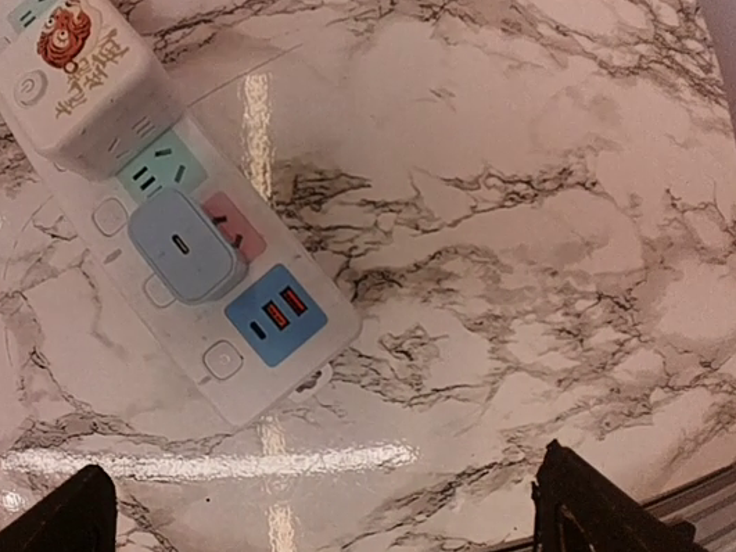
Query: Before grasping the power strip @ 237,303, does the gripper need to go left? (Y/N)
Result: Y.
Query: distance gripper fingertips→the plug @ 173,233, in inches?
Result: 4 inches.
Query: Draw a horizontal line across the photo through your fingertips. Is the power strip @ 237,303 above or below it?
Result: In the photo, the power strip @ 237,303 is above the fingertips.
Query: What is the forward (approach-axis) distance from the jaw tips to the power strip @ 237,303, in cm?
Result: 12 centimetres.
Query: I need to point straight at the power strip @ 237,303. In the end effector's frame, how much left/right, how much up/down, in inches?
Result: Left: 1 inch, down: 1 inch.
